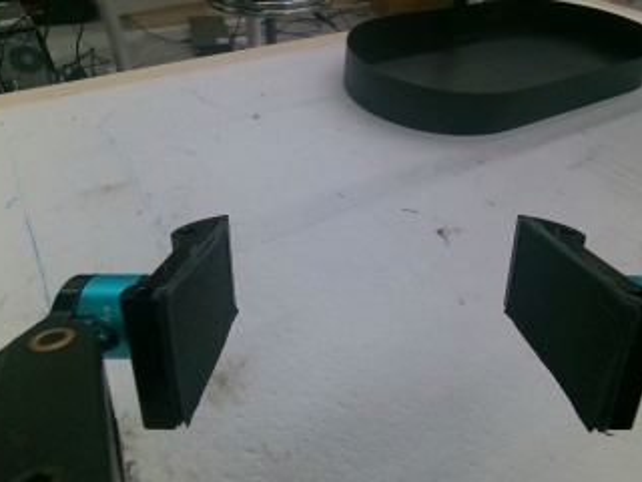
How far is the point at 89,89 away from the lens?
1.073 feet

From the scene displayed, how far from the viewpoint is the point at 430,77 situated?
14.12 inches

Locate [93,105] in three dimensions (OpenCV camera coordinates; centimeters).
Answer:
(-16.0, -9.5, 30.9)

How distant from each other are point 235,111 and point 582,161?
23.4 cm

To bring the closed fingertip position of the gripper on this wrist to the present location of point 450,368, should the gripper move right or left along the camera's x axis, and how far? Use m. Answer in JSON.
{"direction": "right", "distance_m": 0.037}

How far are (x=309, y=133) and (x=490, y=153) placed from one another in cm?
11.8

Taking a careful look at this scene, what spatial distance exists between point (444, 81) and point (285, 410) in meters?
0.299

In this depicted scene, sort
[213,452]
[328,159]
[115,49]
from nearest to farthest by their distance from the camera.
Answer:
[213,452], [328,159], [115,49]

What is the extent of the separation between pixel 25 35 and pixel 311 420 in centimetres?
158.5

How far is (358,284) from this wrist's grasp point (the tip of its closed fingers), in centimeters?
8.2

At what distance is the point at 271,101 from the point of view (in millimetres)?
320

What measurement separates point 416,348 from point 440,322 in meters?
0.017

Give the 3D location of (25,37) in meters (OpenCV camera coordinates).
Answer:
(-0.872, -0.601, 1.300)

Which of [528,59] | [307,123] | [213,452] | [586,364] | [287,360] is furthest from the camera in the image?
[528,59]

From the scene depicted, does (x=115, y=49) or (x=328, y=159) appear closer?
(x=328, y=159)

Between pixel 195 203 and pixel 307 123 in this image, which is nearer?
pixel 195 203

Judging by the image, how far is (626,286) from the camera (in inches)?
2.84

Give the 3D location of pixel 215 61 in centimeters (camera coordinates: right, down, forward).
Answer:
(-8.9, -15.3, 37.2)

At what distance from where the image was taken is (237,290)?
190 mm

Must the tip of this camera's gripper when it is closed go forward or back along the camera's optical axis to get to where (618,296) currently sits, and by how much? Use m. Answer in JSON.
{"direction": "back", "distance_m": 0.043}

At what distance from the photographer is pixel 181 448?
0.467 ft

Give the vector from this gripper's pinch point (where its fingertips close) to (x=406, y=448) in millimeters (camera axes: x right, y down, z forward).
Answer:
(15, 61, 30)

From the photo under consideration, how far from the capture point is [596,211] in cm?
23.6

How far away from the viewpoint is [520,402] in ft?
0.508

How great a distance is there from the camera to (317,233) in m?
0.217

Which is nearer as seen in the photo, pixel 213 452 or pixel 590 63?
pixel 213 452

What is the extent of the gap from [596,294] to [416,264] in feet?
0.423
